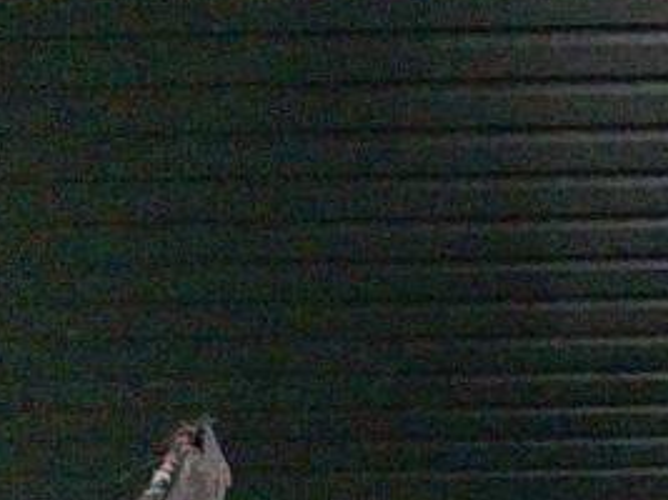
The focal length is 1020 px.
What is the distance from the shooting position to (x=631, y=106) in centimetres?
41.4

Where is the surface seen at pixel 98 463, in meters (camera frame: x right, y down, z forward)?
(-0.105, 0.098, 0.496)

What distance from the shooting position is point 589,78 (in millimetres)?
413

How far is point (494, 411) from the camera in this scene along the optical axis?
517 mm

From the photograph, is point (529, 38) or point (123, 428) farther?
point (123, 428)

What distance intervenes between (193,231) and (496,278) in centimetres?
14.2

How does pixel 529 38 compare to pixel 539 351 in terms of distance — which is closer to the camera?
pixel 529 38

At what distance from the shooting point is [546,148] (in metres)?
0.43

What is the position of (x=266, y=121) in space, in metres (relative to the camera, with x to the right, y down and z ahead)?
(-0.028, -0.057, 0.452)

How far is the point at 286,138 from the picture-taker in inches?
17.93

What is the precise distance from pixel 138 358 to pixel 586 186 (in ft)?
0.77

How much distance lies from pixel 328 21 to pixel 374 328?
0.15 metres

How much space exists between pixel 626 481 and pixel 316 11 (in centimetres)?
30.1

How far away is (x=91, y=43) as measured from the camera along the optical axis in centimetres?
45.1

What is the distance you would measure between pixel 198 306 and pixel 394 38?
167 mm

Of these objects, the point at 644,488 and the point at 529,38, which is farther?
the point at 644,488

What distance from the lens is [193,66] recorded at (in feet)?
1.47

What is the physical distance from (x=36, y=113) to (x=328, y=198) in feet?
0.43

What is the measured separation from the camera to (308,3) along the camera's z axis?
0.42 meters

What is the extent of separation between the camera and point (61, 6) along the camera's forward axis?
1.458 feet

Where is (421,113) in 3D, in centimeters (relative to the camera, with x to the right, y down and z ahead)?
(3.8, -5.9, 43.5)
